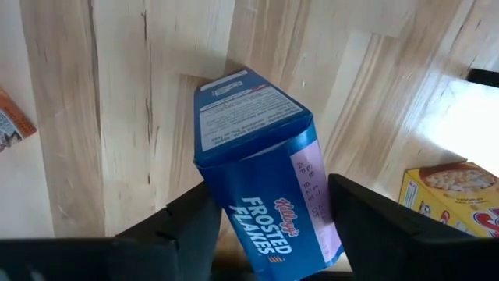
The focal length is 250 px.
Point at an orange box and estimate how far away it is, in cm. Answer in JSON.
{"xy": [18, 129], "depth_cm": 17.8}
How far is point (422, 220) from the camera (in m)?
0.064
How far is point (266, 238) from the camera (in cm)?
9.6
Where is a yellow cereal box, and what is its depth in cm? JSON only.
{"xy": [449, 191], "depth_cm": 22.1}
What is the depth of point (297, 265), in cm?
10.3
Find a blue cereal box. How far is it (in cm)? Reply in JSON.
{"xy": [259, 158], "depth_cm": 8.0}
